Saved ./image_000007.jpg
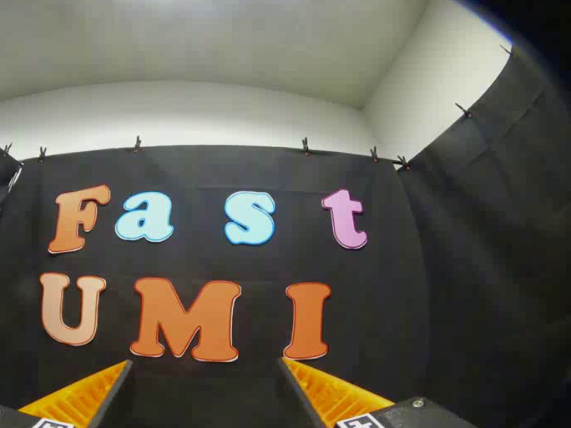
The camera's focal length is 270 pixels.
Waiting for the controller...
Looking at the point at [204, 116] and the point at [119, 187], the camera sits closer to the point at [119, 187].
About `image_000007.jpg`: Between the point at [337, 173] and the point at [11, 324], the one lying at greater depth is the point at [337, 173].
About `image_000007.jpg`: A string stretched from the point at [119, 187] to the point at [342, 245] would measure ninety-five centimetres.
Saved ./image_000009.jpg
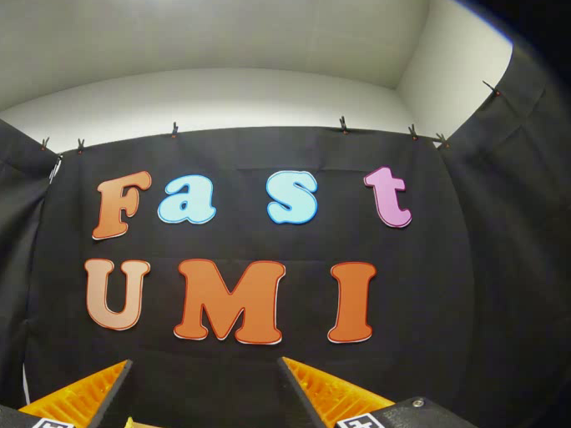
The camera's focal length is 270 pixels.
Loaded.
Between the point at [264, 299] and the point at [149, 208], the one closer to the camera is the point at [264, 299].
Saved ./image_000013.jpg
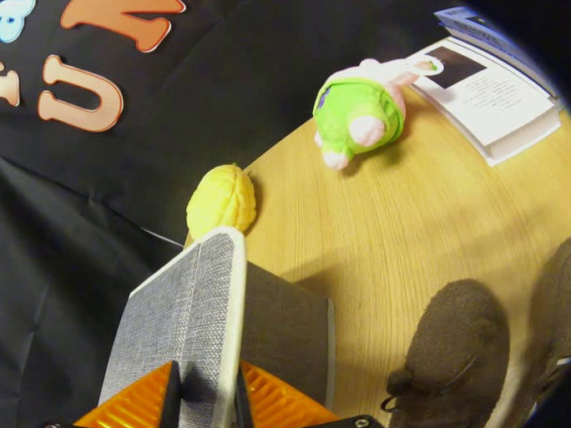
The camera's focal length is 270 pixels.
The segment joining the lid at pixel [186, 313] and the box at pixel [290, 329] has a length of nine centimetres.
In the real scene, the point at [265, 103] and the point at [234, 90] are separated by eight centimetres, point to point.
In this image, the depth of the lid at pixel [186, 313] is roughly sixteen centimetres.
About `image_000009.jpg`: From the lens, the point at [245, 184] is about one hundred five centimetres away.
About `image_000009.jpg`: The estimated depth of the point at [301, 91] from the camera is two hundred four centimetres.
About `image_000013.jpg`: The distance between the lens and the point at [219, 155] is seventy-four centimetres.
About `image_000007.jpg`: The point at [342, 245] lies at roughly one hundred five centimetres from the camera.
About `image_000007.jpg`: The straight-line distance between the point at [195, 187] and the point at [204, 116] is one hundred twelve centimetres.
